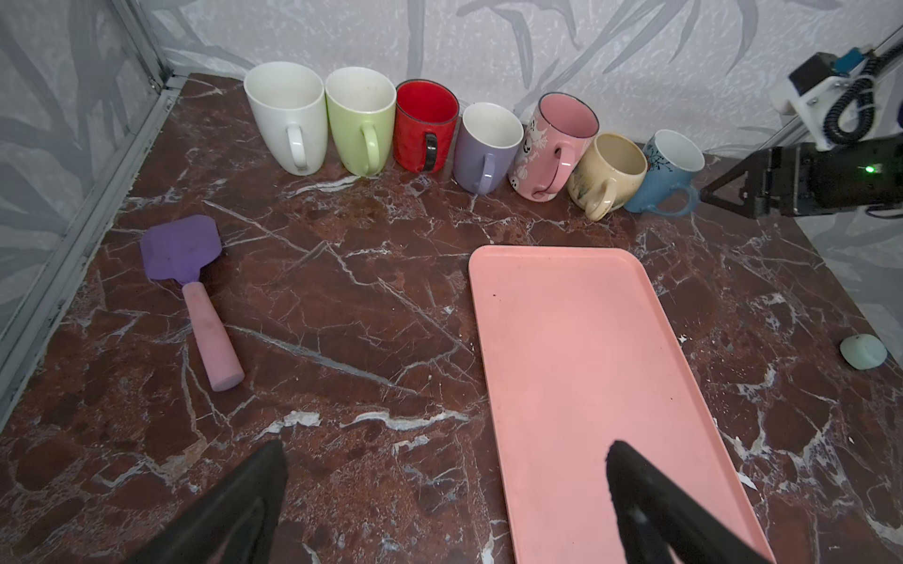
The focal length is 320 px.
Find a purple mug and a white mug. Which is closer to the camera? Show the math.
Purple mug: at (490, 122), depth ≈ 46.0 cm
White mug: at (283, 89), depth ≈ 38.1 cm
Comparison: 38.1 < 46.0
Answer: white mug
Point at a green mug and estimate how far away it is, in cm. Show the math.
Location: (359, 89)
Edges: (329, 121), (394, 121)
Span in the image = 394 - 329 = 65 px
Actual span ≈ 7.7 cm
Distance from the camera = focal length * actual span / span in the image = 320 * 7.7 / 65 = 37.9 cm
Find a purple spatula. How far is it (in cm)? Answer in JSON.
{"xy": [180, 245], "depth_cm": 32.7}
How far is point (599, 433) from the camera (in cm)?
34.7
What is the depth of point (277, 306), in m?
0.341
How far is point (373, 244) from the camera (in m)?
0.403
